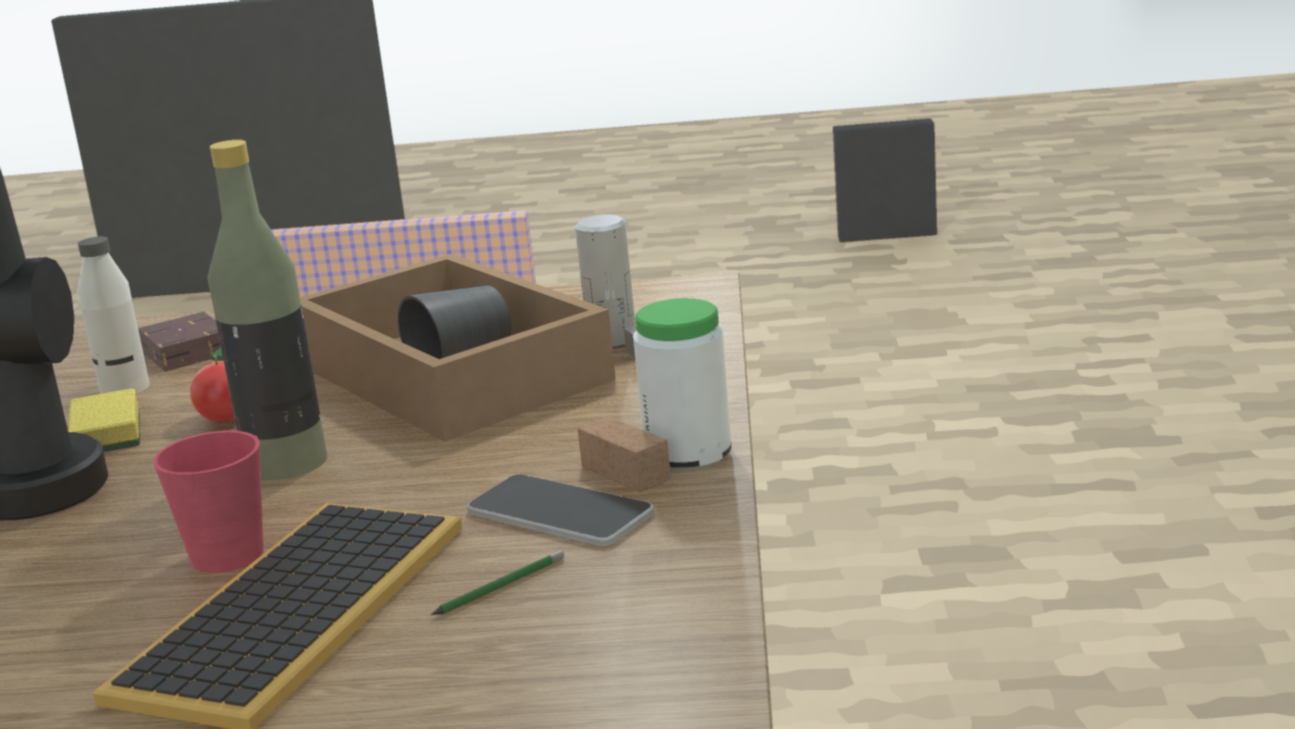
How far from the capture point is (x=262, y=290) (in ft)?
4.624

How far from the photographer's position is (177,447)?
132.5cm

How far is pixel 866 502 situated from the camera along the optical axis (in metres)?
2.986

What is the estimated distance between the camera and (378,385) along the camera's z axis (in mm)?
1600

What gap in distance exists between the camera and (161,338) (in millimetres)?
1786

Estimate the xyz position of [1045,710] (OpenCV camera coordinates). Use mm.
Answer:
(569, 493, 2322)

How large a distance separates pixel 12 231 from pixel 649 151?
4.375 m

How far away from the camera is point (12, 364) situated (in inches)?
55.62

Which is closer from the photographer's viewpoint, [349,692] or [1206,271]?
[349,692]

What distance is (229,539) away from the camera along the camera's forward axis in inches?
51.03

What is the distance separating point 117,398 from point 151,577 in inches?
14.59

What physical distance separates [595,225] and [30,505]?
606 millimetres

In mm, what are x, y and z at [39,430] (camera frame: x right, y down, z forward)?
(-539, 59, 1441)

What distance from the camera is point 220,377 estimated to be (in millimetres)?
1586

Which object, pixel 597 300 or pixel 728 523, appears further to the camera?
pixel 597 300

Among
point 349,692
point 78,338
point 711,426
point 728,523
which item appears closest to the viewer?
point 349,692

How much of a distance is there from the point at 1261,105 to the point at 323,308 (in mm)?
4616
